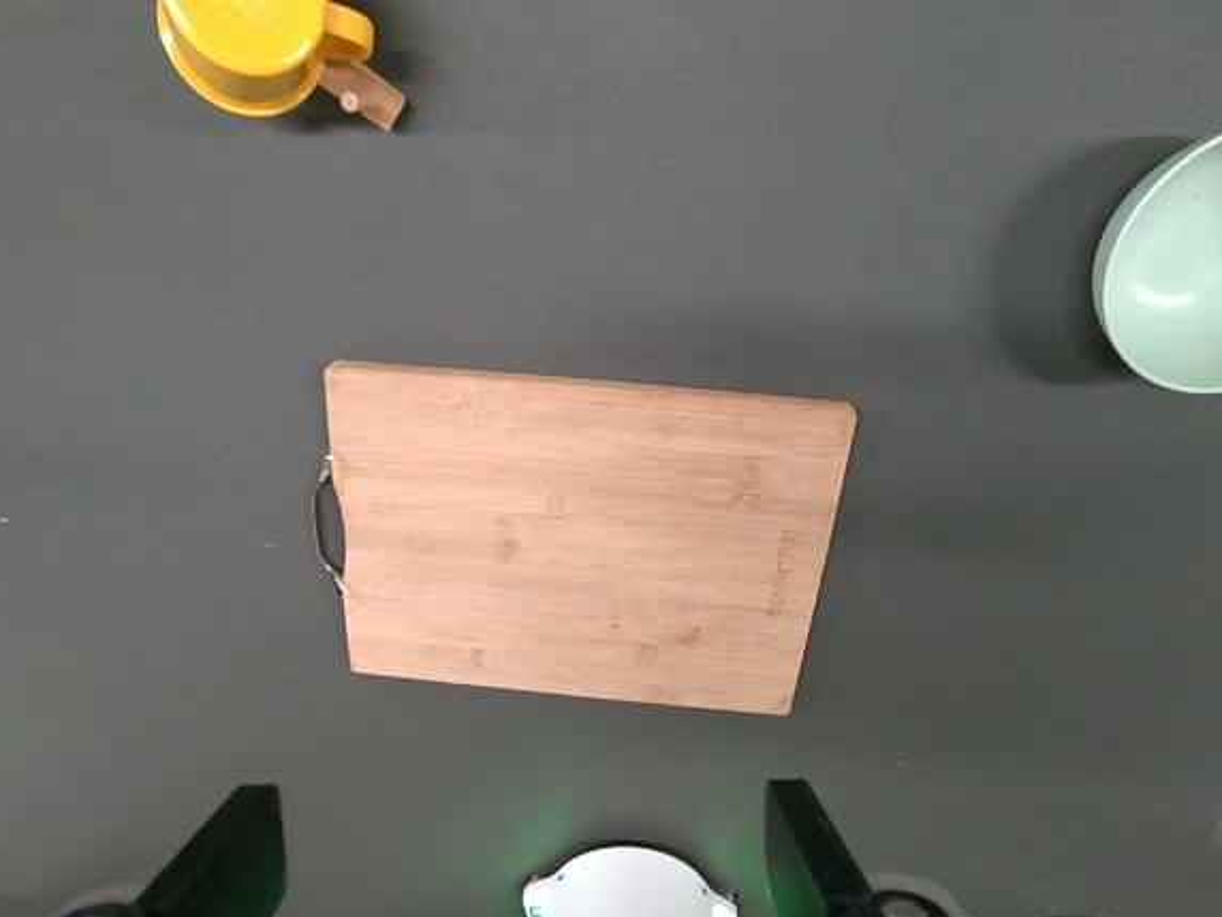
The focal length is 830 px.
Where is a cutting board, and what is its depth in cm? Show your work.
Position in the image: (599, 539)
Opposite edges: (343, 516), (824, 560)
Size in pixels = sqrt((824 - 343)^2 + (560 - 516)^2) = 483 px
Physical size ≈ 32.5 cm
Distance from the camera = focal length * physical size / size in pixels = 830 * 32.5 / 483 = 55.8 cm
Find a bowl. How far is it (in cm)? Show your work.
Position in the image: (1178, 246)
Opposite edges: (1174, 157), (1174, 387)
Size in pixels = 387 - 157 = 230 px
Physical size ≈ 11.9 cm
Distance from the camera = focal length * physical size / size in pixels = 830 * 11.9 / 230 = 42.9 cm
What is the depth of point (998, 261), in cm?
46.8
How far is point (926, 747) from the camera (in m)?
0.63
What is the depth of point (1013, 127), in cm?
43.7
